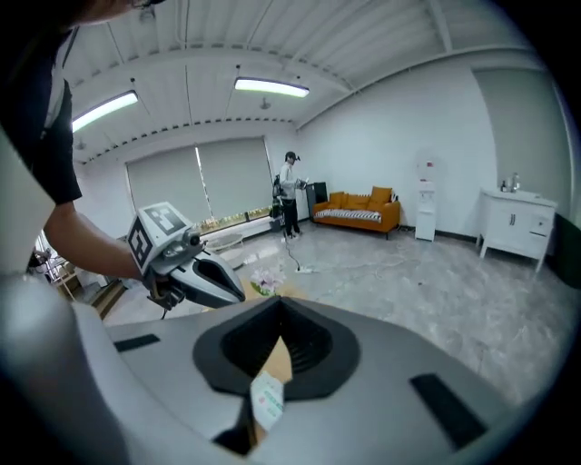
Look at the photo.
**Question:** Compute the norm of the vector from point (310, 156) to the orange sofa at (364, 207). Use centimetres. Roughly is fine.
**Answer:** Somewhere around 206 centimetres.

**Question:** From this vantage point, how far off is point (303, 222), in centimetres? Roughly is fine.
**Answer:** 394 centimetres or so.

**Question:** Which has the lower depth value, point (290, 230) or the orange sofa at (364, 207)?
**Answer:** The orange sofa at (364, 207) sits closer.

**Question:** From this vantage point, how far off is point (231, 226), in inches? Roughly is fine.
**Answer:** The depth is 131 inches.

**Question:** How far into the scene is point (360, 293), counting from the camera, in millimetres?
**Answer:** Roughly 1085 millimetres.

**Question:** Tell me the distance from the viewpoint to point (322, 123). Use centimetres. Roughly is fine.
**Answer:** Roughly 274 centimetres.

